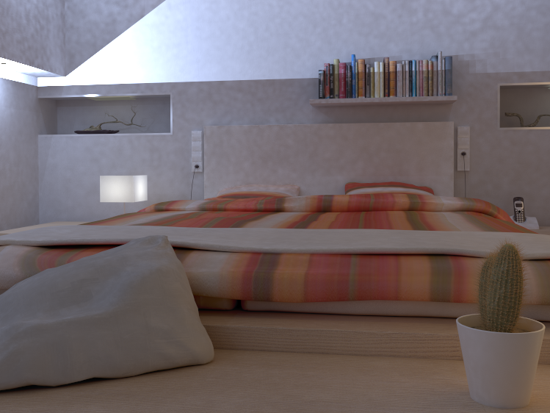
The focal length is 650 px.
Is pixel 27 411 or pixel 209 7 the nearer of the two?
pixel 27 411

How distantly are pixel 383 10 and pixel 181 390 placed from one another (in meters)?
3.63

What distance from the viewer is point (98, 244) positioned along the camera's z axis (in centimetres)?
174

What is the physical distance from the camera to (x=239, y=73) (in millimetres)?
4466

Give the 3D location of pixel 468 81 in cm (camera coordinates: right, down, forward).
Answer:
(126, -81, 425)

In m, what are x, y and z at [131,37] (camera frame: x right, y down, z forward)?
(-1.02, -1.20, 4.56)

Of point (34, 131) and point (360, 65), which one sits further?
point (34, 131)

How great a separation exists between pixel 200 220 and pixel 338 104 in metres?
2.06

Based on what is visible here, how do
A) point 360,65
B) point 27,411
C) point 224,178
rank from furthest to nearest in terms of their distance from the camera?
point 224,178 > point 360,65 > point 27,411

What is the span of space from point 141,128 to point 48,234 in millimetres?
3146

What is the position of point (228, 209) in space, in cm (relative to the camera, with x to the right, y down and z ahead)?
(-24, 1, 338)

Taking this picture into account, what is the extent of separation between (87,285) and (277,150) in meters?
3.06

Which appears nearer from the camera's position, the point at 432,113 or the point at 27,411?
the point at 27,411

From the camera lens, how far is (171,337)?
130cm

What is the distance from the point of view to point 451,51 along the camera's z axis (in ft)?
14.0

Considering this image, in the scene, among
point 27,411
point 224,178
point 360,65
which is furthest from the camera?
point 224,178

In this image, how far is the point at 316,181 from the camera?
433cm

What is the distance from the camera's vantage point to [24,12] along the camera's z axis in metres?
4.07

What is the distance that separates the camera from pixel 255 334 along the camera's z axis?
56.8 inches

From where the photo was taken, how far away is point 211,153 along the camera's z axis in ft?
14.5

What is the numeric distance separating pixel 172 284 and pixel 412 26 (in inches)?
133

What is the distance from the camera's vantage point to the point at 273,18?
441 centimetres

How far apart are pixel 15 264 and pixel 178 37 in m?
3.18
